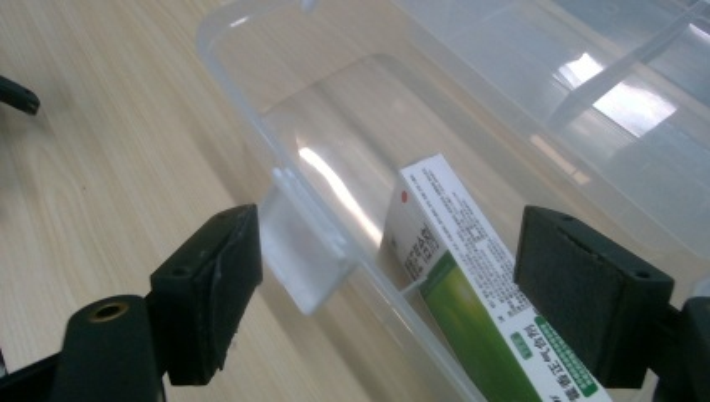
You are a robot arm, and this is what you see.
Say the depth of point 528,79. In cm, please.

35.6 centimeters or so.

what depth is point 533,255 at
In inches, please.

About 3.7 inches.

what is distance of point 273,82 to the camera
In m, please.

Close to 0.343 meters.

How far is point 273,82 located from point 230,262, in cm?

Just about 29.6 centimeters.

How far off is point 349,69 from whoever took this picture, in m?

0.355 meters, roughly.

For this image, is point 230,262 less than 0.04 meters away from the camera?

no

